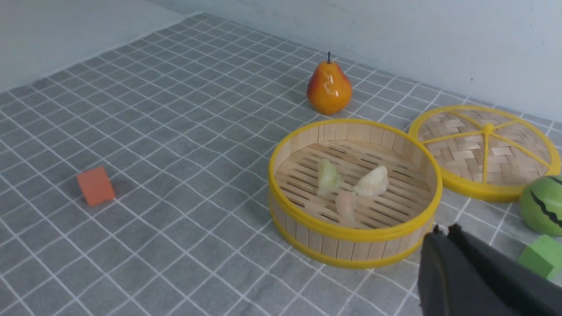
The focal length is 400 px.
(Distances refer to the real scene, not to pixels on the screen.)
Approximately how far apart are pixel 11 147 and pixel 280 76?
495mm

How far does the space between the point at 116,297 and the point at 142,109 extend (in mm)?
385

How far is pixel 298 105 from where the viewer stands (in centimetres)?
73.6

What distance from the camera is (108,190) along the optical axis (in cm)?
56.1

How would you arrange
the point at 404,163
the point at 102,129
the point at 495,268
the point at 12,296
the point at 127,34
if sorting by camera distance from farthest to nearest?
the point at 127,34
the point at 102,129
the point at 404,163
the point at 12,296
the point at 495,268

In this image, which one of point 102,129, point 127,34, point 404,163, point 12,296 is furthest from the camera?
point 127,34

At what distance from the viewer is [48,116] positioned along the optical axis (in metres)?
0.733

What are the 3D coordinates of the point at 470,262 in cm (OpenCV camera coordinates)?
(4.2, 2.3, 9.3)

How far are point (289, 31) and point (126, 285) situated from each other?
68.1 cm

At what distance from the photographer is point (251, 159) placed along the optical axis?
0.626 meters

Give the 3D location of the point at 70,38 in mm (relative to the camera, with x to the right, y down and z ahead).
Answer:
(-534, -310, 976)

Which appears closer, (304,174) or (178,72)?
(304,174)

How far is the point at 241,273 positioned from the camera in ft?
1.558

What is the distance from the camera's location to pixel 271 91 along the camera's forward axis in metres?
0.772

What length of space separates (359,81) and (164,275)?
1.748 ft

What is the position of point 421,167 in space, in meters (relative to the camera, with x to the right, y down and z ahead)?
(0.185, 0.003, 0.557)

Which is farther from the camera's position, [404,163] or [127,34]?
[127,34]

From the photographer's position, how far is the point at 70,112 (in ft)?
2.441

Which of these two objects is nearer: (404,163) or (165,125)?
(404,163)

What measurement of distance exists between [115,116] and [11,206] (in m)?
0.230

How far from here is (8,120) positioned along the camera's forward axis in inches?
28.76

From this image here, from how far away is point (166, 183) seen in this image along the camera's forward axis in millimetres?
591

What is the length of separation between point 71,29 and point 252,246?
845 millimetres
